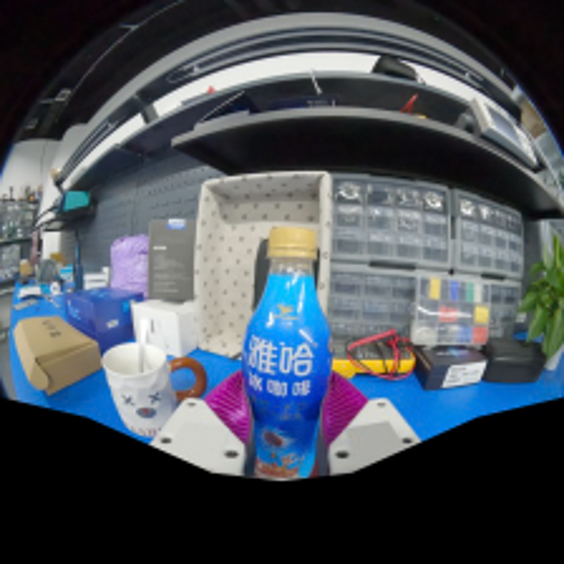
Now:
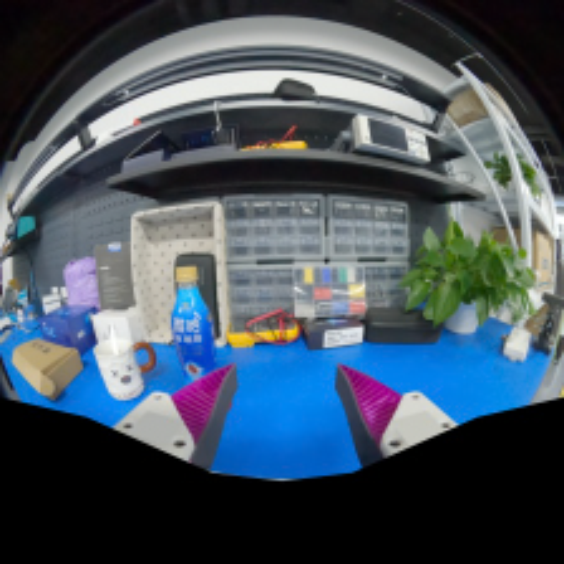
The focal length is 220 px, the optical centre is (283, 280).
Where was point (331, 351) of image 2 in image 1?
[447, 392]
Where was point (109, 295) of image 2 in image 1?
[162, 283]
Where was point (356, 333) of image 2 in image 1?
[477, 370]
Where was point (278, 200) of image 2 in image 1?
[398, 185]
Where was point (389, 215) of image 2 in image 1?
[507, 224]
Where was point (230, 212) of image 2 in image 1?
[338, 193]
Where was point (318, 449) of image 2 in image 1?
out of view
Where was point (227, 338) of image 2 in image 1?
hidden
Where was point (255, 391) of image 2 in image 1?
hidden
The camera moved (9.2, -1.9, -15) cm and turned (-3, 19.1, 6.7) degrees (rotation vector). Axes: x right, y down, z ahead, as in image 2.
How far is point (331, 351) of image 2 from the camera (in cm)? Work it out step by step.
In image 1: (447, 392)
Lens distortion: too large to triangulate
Estimated depth: about 49.2 cm
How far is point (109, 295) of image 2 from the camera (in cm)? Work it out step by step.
In image 1: (162, 283)
Lens distortion: too large to triangulate
Estimated depth: about 49.6 cm
